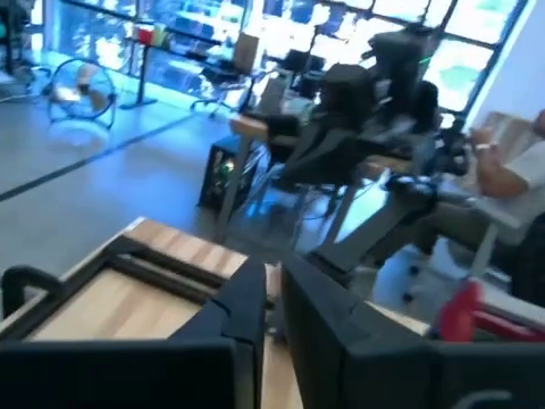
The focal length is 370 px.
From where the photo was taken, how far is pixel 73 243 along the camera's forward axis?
6.269 ft

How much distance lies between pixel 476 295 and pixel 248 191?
7.696 ft

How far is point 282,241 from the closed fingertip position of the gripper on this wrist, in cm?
232.0

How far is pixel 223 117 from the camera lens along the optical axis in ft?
15.157

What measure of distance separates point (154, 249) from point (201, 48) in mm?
4129

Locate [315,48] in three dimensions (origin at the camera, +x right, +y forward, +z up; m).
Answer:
(0.449, 3.995, 1.673)

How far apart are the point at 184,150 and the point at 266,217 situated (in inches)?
56.88

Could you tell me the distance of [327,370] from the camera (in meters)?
0.067

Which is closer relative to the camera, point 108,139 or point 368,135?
point 368,135

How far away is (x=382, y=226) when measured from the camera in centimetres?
63.4

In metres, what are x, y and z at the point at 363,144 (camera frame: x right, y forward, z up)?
(0.088, 0.367, 0.058)

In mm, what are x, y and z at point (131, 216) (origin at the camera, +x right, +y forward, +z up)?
(-916, 2312, -77)

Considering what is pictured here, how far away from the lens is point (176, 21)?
4292 mm

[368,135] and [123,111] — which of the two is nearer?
[368,135]

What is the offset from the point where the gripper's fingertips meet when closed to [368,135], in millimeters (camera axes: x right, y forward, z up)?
(93, 262, 88)

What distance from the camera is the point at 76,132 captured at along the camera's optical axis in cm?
327.1

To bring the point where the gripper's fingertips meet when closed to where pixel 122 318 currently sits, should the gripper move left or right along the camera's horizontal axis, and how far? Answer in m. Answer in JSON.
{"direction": "left", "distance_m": 0.229}

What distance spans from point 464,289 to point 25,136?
342.2 centimetres

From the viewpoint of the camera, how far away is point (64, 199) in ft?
7.421

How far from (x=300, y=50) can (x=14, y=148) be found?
294.3 cm

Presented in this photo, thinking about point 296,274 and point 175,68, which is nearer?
point 296,274

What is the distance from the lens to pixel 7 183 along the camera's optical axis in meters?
2.232

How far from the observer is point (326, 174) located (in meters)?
0.377

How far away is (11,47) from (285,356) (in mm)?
4545

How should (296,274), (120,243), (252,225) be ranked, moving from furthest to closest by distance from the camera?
1. (252,225)
2. (120,243)
3. (296,274)

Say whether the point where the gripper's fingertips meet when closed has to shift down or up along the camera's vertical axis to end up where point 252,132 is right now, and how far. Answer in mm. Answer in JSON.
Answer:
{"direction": "up", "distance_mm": 376}

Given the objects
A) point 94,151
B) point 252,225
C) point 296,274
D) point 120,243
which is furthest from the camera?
point 94,151
